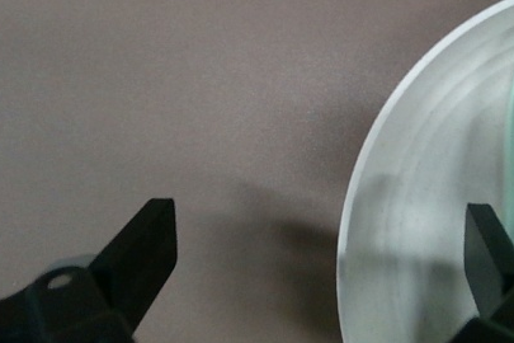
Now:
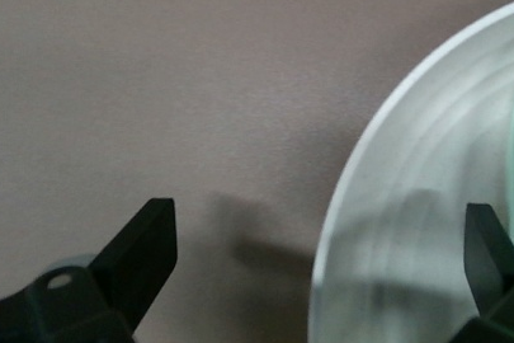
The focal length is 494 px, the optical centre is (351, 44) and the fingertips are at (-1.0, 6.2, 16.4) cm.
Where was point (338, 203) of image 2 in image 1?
[359, 169]
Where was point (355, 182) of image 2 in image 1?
[374, 152]
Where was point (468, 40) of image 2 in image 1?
[474, 28]
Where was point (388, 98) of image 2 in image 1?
[403, 79]
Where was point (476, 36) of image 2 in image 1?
[480, 24]
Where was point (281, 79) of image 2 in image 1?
[306, 59]
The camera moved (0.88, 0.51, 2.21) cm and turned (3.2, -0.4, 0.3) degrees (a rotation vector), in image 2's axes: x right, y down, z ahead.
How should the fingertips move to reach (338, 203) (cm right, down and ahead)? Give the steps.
Match in image 1: (359, 169)
Lens distortion: small
Corrected for the turn = (359, 169) rotated by (-3.2, 0.4, -0.3) degrees = (363, 199)
Parallax in x = 363 - 338 = 25 px
Pixels from centre = 363 - 351 = 12 px
Depth = (focal length * move right - pixels from centre * move ahead) / parallax = (494 * 0.88 - 12 * 2.21) / 25 = (434.72 - 26.52) / 25 = 408.2 / 25 = 16.3 cm
Right of the camera = (x - centre x) * depth / focal length = (338 - 351) * 16.3 / 494 = -0.4 cm
Down from the camera = (y - centre y) * depth / focal length = (203 - 44) * 16.3 / 494 = 5.2 cm
From the fingertips = (right, down, depth) - fingertips = (-0.4, 5.2, 16.3) - (-1.0, 6.2, 16.4) = (0.6, -1.0, -0.1) cm
Between the fingers? yes
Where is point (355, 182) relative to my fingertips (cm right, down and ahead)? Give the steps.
Match in image 1: (374, 152)
Lens distortion: small
Corrected for the turn = (374, 152) rotated by (-3.2, 0.4, -0.3) degrees = (378, 181)
Parallax in x = 378 - 355 = 23 px
Pixels from centre = 378 - 351 = 27 px
Depth = (focal length * move right - pixels from centre * move ahead) / parallax = (494 * 0.88 - 27 * 2.21) / 23 = (434.72 - 59.67) / 23 = 375.05 / 23 = 16.3 cm
Right of the camera = (x - centre x) * depth / focal length = (355 - 351) * 16.3 / 494 = 0.1 cm
Down from the camera = (y - centre y) * depth / focal length = (182 - 44) * 16.3 / 494 = 4.6 cm
From the fingertips = (right, down, depth) - fingertips = (0.1, 4.6, 16.3) - (-1.0, 6.2, 16.4) = (1.1, -1.6, -0.1) cm
Between the fingers? maybe
